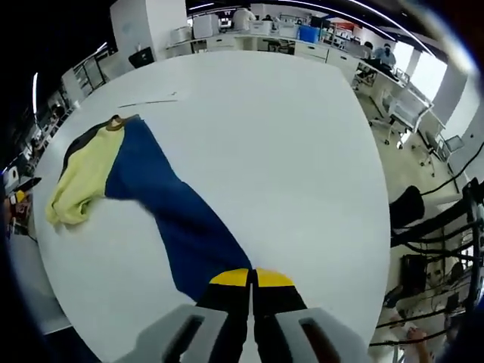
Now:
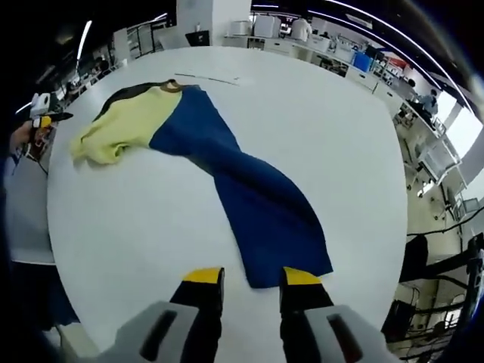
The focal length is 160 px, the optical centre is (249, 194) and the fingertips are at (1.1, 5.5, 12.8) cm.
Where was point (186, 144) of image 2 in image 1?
[132, 187]
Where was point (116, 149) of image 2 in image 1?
[80, 208]
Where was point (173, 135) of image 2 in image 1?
[121, 180]
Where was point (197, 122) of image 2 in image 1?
[138, 159]
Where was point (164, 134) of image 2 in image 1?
[114, 181]
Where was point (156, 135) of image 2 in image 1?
[107, 184]
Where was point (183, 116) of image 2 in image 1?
[127, 156]
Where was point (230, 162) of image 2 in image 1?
[164, 197]
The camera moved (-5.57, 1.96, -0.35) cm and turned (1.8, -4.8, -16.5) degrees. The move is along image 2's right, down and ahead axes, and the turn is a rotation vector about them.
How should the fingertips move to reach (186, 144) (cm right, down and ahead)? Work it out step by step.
Same point in image 1: (132, 187)
Lens distortion: too large to triangulate
Depth by eye ≈ 20.4 cm
Right of the camera ≈ -8.9 cm
Down from the camera ≈ -6.9 cm
From the fingertips = (right, down, depth) − fingertips = (-8.9, -6.9, 20.4) − (1.1, 5.5, 12.8) = (-10.0, -12.4, 7.6) cm
Would closing now pinch that exact spot? no
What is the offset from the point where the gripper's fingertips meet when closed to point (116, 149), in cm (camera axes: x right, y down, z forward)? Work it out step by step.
Same point in image 1: (80, 208)
Lens distortion: too large to triangulate
Depth by eye ≈ 17.7 cm
Right of the camera ≈ -20.8 cm
Down from the camera ≈ -7.0 cm
From the fingertips = (right, down, depth) − fingertips = (-20.8, -7.0, 17.7) − (1.1, 5.5, 12.8) = (-21.9, -12.5, 4.9) cm
Would closing now pinch that exact spot? no
